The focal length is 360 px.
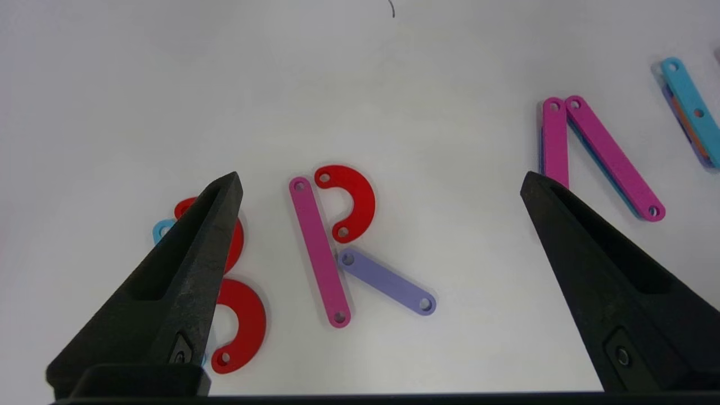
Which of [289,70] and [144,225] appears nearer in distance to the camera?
[144,225]

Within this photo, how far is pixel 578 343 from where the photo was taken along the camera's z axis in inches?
11.23

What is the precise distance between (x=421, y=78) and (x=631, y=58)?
0.212m

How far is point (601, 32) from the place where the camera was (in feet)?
1.196

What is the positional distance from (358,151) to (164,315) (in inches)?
10.59

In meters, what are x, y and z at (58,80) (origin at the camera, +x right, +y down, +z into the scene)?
(-0.290, -0.116, 0.350)

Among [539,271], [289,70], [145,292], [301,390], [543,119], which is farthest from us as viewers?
[289,70]

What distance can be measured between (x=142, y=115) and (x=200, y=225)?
0.304 metres

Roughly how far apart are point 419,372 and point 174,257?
9.64 inches

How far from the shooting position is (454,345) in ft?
0.933

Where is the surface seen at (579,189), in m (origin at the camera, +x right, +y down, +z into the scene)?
(0.198, -0.009, 0.320)

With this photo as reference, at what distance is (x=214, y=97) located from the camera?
13.55 inches

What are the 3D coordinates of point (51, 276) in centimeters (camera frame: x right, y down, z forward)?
(-25.3, 6.4, 29.9)

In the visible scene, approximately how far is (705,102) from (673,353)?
1.344 ft

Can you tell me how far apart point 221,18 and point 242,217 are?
0.212 metres

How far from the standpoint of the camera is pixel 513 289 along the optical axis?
0.296 meters

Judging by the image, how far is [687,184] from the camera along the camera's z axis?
0.321 m

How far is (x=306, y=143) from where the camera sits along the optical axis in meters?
0.331

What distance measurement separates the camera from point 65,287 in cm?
29.6

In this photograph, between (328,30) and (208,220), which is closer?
(208,220)

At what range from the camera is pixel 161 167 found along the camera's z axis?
325mm

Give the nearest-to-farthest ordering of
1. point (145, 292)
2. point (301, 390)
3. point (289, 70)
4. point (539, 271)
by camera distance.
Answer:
1. point (145, 292)
2. point (301, 390)
3. point (539, 271)
4. point (289, 70)

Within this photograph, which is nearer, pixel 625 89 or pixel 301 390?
pixel 301 390
